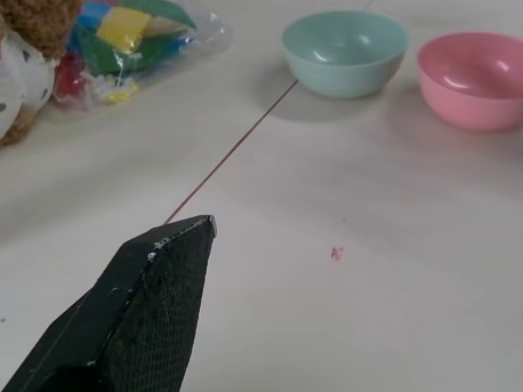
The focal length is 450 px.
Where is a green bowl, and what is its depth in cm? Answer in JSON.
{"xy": [344, 50], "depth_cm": 46.7}
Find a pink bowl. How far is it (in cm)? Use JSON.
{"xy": [489, 77], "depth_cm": 43.6}
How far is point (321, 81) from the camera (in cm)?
40.4
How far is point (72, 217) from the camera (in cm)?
32.3
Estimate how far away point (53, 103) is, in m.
0.411
